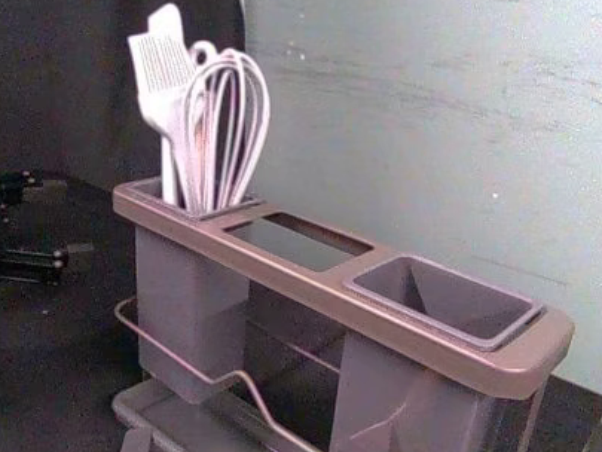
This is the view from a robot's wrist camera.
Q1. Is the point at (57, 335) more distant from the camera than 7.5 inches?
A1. Yes.

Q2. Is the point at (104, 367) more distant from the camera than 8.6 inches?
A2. Yes.

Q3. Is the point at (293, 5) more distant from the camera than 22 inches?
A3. Yes.

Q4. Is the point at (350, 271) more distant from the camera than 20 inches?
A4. No.

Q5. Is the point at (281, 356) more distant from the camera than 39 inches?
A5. No.

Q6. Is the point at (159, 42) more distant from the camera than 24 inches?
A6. No.

